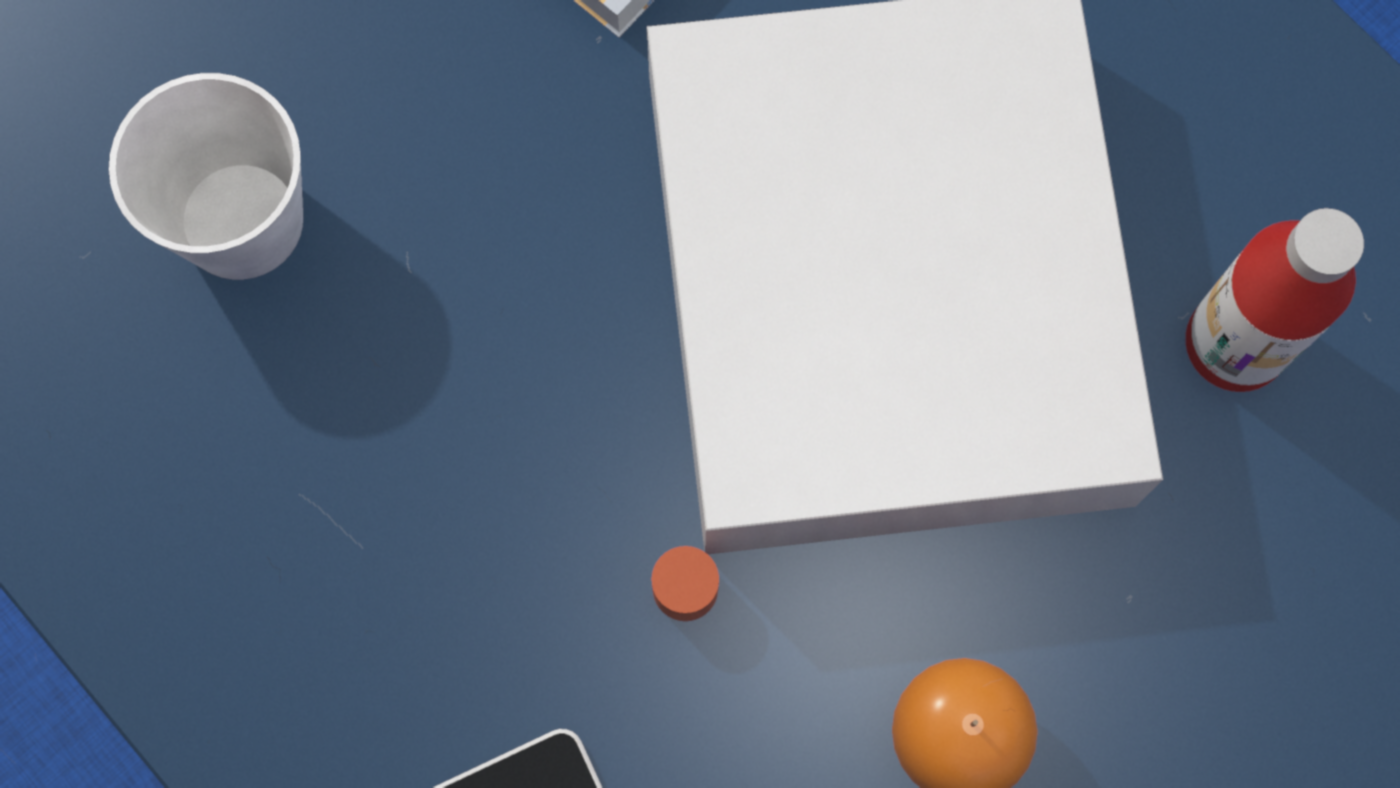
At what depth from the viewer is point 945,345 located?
3.343 ft

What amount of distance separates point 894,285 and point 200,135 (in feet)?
1.163

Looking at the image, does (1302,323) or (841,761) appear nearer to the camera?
(1302,323)

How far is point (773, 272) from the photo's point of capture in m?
1.028

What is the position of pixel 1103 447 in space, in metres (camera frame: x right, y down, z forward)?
(0.190, 0.025, 1.007)

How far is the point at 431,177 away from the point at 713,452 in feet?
0.742

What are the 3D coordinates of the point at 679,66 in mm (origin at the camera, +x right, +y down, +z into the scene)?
(-10, -161, 1053)

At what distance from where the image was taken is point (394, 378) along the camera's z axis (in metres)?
1.082

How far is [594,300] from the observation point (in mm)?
1093

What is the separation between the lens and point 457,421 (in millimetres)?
1077

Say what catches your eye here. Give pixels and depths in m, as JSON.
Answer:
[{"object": "cup", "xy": [211, 174], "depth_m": 1.104}, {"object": "cap", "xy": [685, 583], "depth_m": 1.028}]

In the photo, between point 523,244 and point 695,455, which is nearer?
point 695,455

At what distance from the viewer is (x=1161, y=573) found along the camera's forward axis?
3.475 feet

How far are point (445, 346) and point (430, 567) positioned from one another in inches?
4.46

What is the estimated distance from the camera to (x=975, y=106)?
1.049 meters

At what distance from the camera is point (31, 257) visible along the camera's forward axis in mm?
1097

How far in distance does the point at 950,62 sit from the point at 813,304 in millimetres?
142

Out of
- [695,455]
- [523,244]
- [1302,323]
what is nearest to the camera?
[1302,323]
